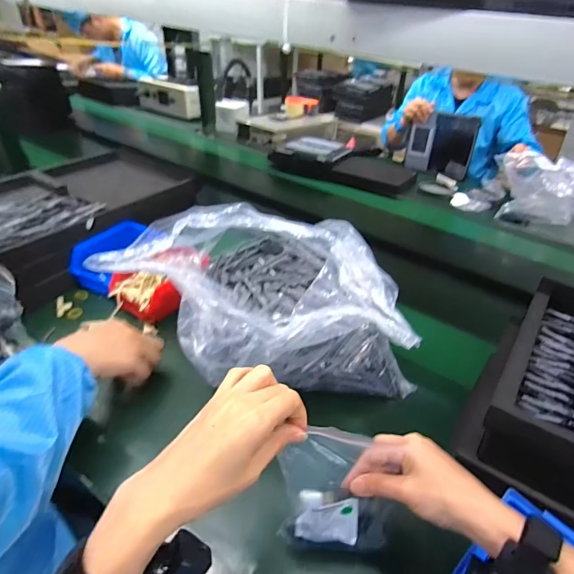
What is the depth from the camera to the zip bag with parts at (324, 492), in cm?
36.9
